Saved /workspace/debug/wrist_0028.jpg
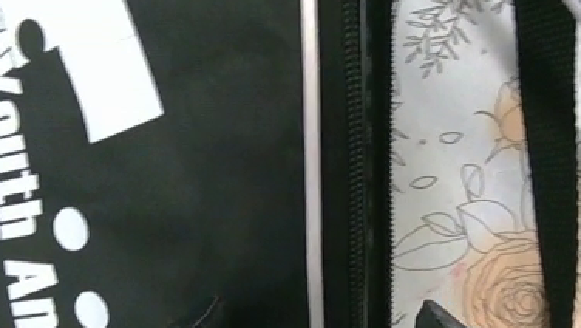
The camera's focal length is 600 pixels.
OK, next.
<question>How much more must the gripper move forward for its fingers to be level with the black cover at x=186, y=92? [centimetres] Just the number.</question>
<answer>3.9</answer>
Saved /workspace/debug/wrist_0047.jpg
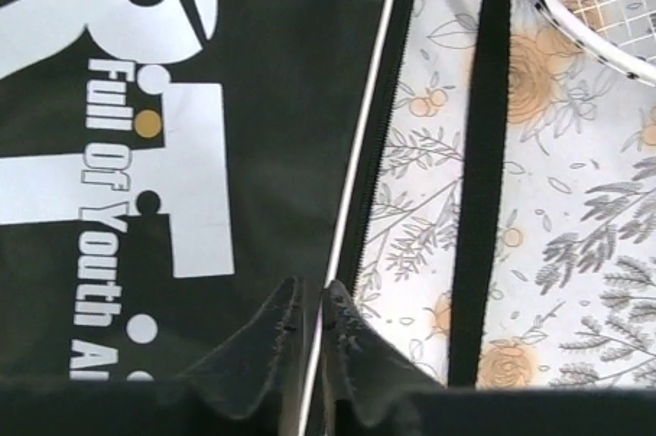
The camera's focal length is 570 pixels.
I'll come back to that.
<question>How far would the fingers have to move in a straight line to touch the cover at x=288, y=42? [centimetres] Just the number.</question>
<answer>14.0</answer>
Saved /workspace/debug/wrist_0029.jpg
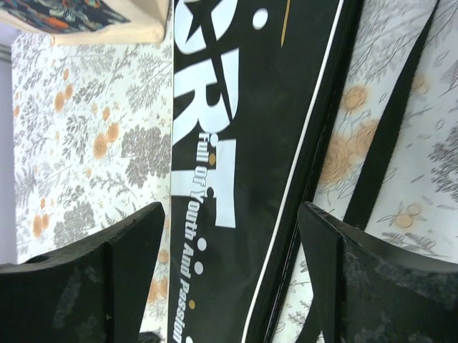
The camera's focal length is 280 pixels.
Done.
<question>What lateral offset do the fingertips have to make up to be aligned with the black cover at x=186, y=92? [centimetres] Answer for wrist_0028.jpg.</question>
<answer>3.2 to the left</answer>
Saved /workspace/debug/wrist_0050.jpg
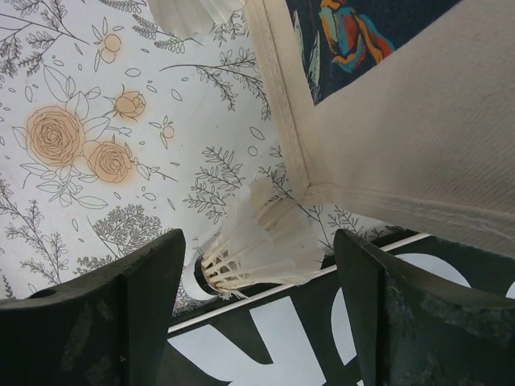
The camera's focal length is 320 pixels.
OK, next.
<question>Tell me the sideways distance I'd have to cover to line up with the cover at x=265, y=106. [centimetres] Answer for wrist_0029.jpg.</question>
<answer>3.2 to the right</answer>
